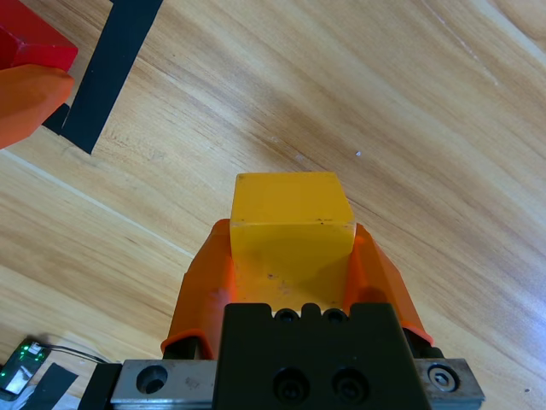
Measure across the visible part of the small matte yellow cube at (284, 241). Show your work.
Real size ≈ 4.1 cm
Opposite edges: (231, 242), (353, 240)
Size in pixels = √((353 - 231)² + (242 - 240)²) = 122 px
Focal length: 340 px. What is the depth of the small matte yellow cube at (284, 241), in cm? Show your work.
Depth = focal length × real size / size in pixels = 340 × 4.1 / 122 = 11.4 cm
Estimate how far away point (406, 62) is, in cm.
17.5
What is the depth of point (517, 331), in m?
0.26
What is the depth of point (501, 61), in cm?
17.4
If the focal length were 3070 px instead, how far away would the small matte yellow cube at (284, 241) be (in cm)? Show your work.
Depth = focal length × real size / size in pixels = 3070 × 4.1 / 122 = 103.2 cm
